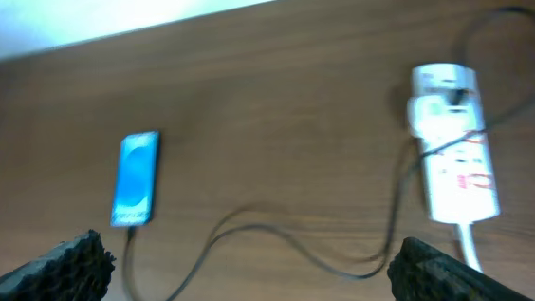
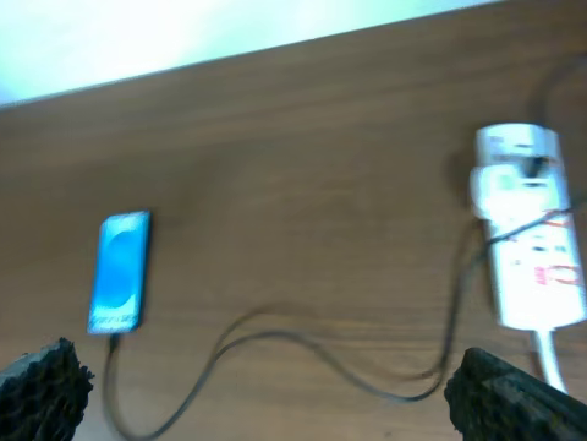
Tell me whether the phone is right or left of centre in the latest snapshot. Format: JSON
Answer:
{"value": "left"}
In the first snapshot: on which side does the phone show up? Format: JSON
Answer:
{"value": "left"}
